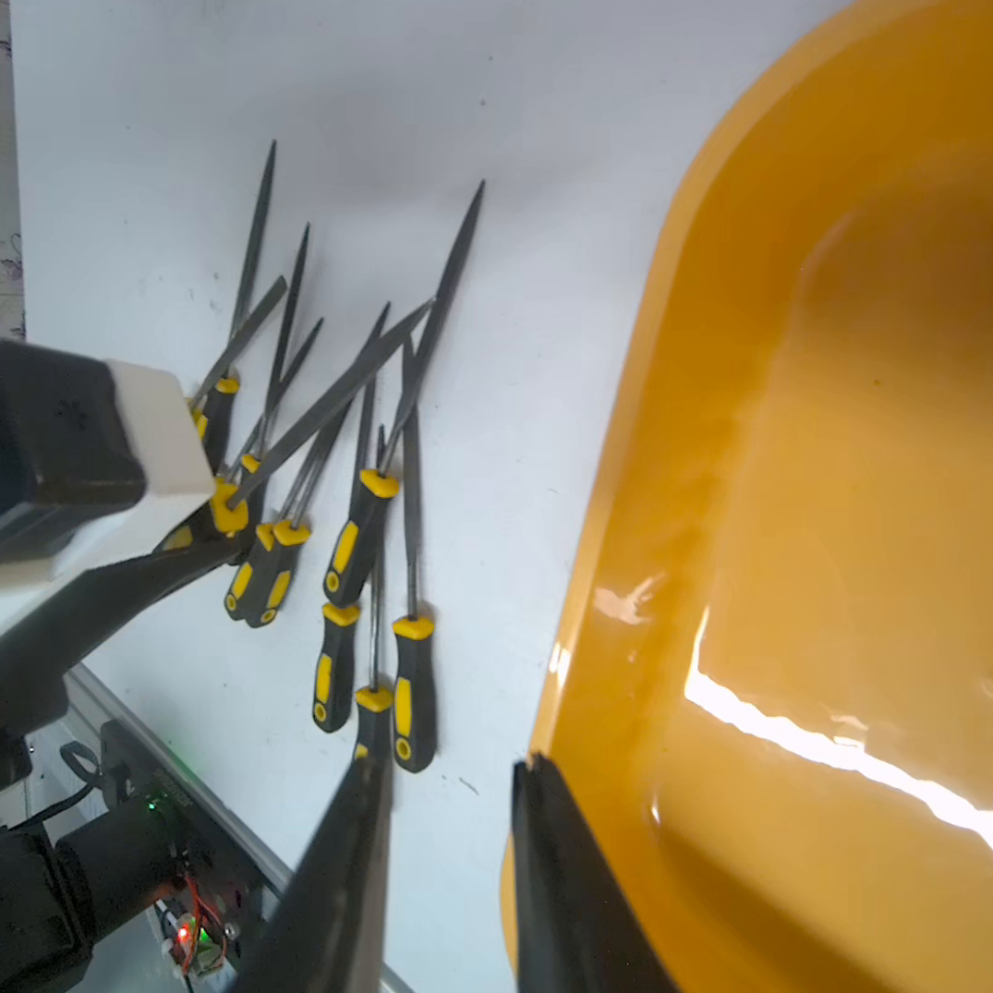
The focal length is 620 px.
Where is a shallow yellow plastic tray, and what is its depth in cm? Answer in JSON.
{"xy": [929, 712], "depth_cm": 16.0}
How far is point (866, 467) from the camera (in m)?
0.163
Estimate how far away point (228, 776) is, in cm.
38.9
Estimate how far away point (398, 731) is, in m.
0.272
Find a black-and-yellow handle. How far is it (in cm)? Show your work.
Location: (412, 708)
Opposite edges: (410, 617), (416, 771)
Apparent size = sqrt((416 - 410)^2 + (771 - 617)^2) = 154 px
Real size: about 6.3 cm
Depth = focal length * real size / apparent size = 620 * 6.3 / 154 = 25.4 cm
